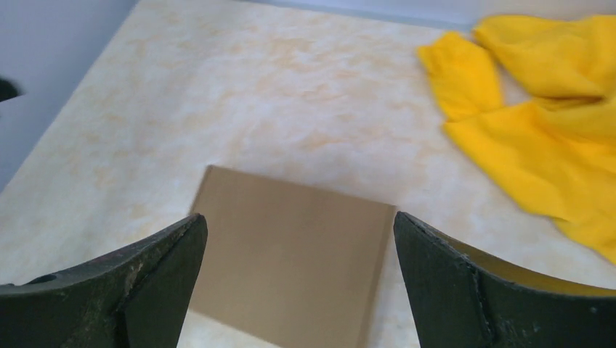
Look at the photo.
Operator: Does the spot at pixel (x=559, y=141) sit beyond the 97 centimeters mark from the camera?
A) No
B) Yes
Robot: A
Operator: Does the spot at pixel (x=553, y=53) sit beyond the 57 centimeters mark from the camera?
A) No
B) Yes
Robot: A
Operator: Does the spot at pixel (x=261, y=324) sit beyond the 40 centimeters mark from the camera?
A) No
B) Yes
Robot: A
Operator: Does the spot at pixel (x=436, y=54) sit beyond the 70 centimeters mark from the camera?
A) Yes
B) No
Robot: B
Operator: Does the spot at pixel (x=157, y=238) sit beyond the 4 centimeters mark from the camera?
A) No
B) Yes
Robot: B
Operator: Does the spot at pixel (x=90, y=264) sit beyond the 4 centimeters mark from the camera?
A) Yes
B) No
Robot: A
Operator: The spot at pixel (x=436, y=54) from the spot at pixel (x=90, y=264), distance?
A) 83.8 centimeters
B) 142.2 centimeters
C) 29.2 centimeters
D) 49.4 centimeters
Robot: D
Operator: Estimate the real-world distance between the spot at pixel (x=261, y=324) and the spot at pixel (x=157, y=238).
A) 13.1 centimeters
B) 59.1 centimeters
C) 27.8 centimeters
D) 125.5 centimeters
Robot: C
